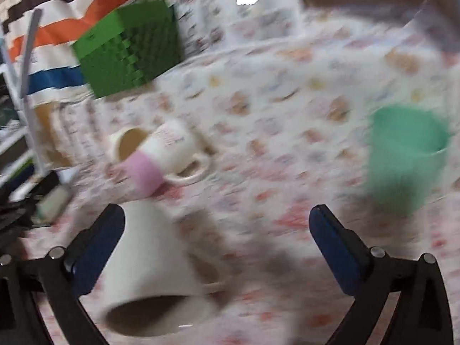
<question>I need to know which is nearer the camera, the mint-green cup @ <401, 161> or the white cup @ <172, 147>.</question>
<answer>The mint-green cup</answer>
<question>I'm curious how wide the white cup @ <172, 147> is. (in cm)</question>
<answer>Approx. 11.7 cm</answer>
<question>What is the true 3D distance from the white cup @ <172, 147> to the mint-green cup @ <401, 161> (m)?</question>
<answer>Approx. 0.277 m</answer>
